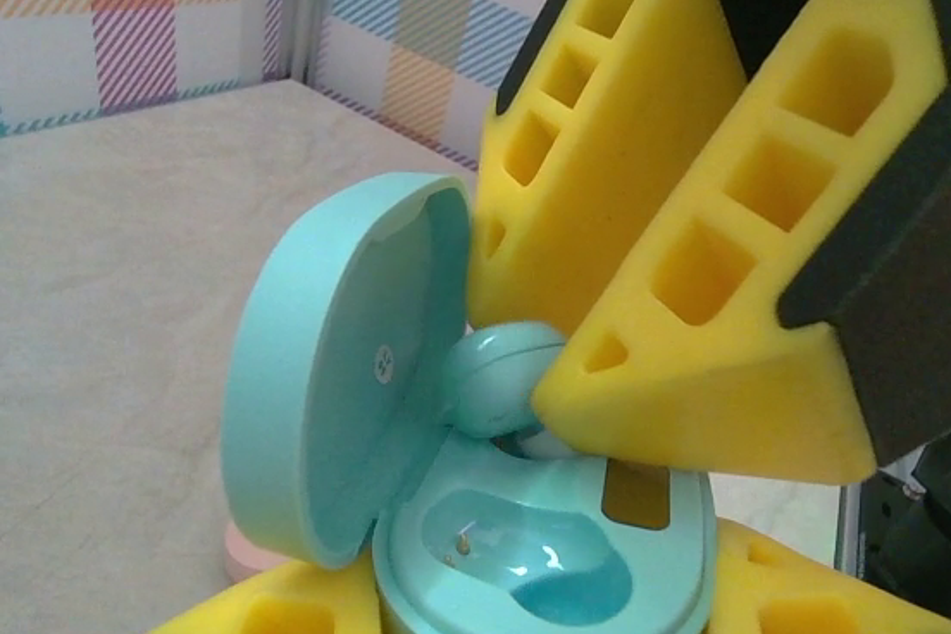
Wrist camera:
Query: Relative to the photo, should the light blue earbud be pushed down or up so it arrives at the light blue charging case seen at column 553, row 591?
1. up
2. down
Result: 2.
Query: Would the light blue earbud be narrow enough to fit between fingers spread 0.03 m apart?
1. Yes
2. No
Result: 1.
